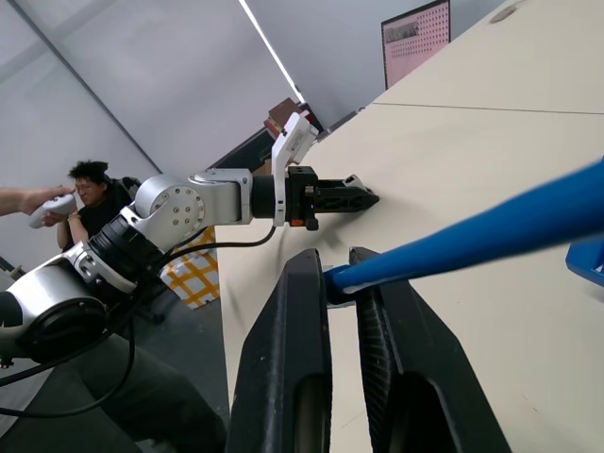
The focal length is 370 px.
pixel 242,296 depth from viewpoint (mm) = 413
pixel 156,224 distance to camera (mm) = 343
pixel 391,357/pixel 22,288 farther from lens = pixel 22,288
closer to camera (pixel 67,329 vs pixel 276,177) = pixel 67,329
pixel 384,29 distance to camera (mm) = 1174
pixel 22,288 distance from pixel 391,357 (mm) = 359
